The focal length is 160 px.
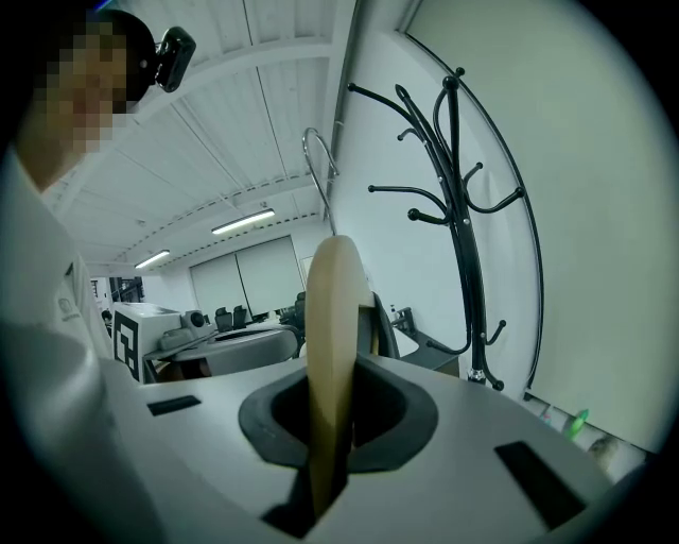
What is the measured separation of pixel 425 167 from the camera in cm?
62.1

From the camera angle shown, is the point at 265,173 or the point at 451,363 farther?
the point at 265,173

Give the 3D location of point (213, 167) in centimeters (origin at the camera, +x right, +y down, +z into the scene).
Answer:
(-157.9, -127.5, 147.2)

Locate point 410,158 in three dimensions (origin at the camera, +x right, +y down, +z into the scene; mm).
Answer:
(357, -580, 701)

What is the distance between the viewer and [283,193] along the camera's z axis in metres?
2.408

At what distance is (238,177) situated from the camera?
1.860 metres

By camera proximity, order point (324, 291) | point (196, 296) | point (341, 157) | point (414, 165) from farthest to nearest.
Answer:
1. point (196, 296)
2. point (341, 157)
3. point (414, 165)
4. point (324, 291)

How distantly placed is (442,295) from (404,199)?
58.2 cm

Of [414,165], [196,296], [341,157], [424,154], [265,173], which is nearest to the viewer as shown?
[424,154]

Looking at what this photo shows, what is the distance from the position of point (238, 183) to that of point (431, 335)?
291.1 centimetres

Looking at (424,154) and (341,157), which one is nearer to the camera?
(424,154)

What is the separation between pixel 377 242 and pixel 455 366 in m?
1.117

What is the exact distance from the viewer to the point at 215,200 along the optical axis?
6.873 feet

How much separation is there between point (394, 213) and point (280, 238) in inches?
134.52

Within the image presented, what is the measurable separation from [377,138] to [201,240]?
429.1 cm

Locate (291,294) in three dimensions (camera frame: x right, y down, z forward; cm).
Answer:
(-125.5, 61.3, 389.2)

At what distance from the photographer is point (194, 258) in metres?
3.485

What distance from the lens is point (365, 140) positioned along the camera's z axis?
3.478 feet

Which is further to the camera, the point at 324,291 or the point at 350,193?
the point at 350,193

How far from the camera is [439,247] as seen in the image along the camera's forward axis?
69.3 cm

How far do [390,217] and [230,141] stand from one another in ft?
6.081

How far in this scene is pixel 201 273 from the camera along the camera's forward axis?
3.552m

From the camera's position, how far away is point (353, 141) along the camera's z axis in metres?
1.260
